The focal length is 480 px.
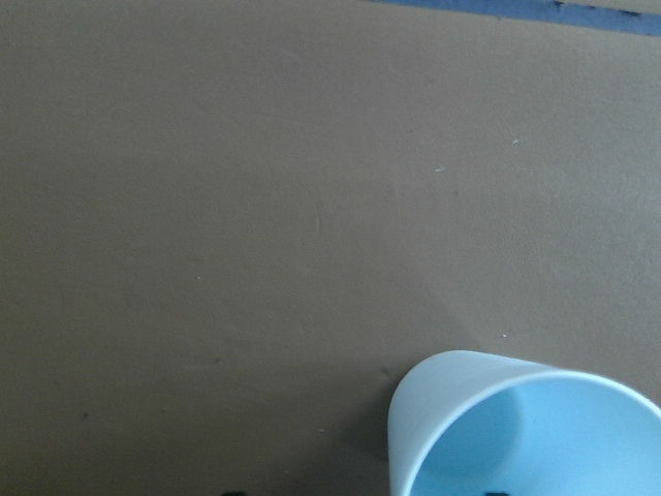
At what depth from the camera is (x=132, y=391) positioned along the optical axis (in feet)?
0.64

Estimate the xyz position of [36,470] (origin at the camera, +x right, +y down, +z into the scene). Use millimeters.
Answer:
(-118, 88, 191)

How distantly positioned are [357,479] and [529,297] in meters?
0.10

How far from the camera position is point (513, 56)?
205 mm

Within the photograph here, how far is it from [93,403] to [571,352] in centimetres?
19.7

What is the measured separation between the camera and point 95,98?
198mm

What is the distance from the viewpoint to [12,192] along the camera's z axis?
0.642 ft

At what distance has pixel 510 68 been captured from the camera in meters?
0.20

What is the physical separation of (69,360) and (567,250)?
21.0cm

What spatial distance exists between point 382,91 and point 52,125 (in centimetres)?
13.8

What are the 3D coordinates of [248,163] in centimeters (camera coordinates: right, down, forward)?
(-3.4, -3.6, 19.9)

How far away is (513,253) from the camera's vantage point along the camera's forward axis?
20.1cm

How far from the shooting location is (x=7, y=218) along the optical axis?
19.5cm

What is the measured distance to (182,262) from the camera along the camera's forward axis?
19.7 centimetres

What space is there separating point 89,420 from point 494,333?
16.8 centimetres

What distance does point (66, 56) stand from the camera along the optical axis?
0.20 meters

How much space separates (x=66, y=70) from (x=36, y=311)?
0.327ft

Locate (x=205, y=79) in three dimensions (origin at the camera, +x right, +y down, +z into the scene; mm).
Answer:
(-53, -72, 200)
